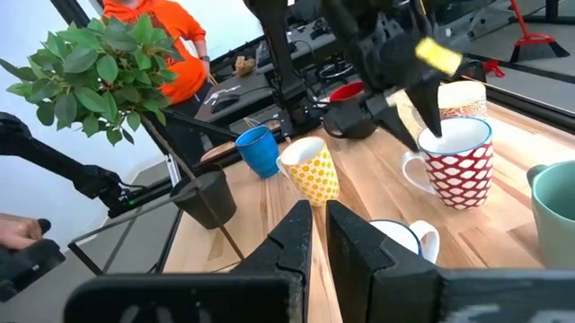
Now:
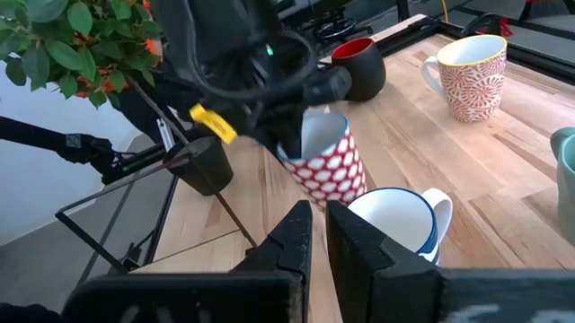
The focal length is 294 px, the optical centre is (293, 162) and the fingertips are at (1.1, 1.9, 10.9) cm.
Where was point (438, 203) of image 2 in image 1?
[425, 234]
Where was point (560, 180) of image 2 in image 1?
[534, 213]
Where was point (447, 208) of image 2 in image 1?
[434, 240]
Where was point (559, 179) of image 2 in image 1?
[534, 212]
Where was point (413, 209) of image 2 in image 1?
[401, 239]
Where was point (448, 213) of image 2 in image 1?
[435, 245]
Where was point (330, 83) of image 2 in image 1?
[329, 120]
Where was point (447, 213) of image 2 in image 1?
[435, 244]
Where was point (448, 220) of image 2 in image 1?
[436, 251]
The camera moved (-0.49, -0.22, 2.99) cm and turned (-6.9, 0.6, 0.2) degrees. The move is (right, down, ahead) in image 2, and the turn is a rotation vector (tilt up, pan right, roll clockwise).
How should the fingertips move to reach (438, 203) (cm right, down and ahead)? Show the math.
In image 1: (425, 234)
Lens distortion: small
Corrected for the turn = (425, 234) rotated by (6.9, -0.6, -0.2) degrees = (419, 197)
Disparity in x = 419 - 438 = -19 px
Pixels from centre = 419 - 293 = 126 px
Depth = (focal length · move right - pixels from centre · move ahead) / disparity = (294 · (-0.49) - 126 · 2.99) / (-19) = (-144.06 - 376.74) / (-19) = -520.8 / (-19) = 27.4 cm
Right of the camera ≈ 13.7 cm
Down from the camera ≈ 3.9 cm
Offset = (right, down, depth) - fingertips = (13.7, 3.9, 27.4) - (1.1, 1.9, 10.9) = (12.6, 2.0, 16.5) cm
If I closed now, would that point be between the fingertips? no
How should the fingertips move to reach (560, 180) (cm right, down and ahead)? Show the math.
In image 1: (534, 213)
Lens distortion: small
Corrected for the turn = (534, 213) rotated by (6.9, -0.6, -0.2) degrees = (526, 176)
Disparity in x = 526 - 560 = -34 px
Pixels from centre = 526 - 293 = 233 px
Depth = (focal length · move right - pixels from centre · move ahead) / disparity = (294 · (-0.49) - 233 · 2.99) / (-34) = (-144.06 - 696.67) / (-34) = -840.73 / (-34) = 24.7 cm
Right of the camera ≈ 22.7 cm
Down from the camera ≈ 1.6 cm
Offset = (right, down, depth) - fingertips = (22.7, 1.6, 24.7) - (1.1, 1.9, 10.9) = (21.6, -0.3, 13.8) cm
If I closed now, would that point be between the fingertips? no
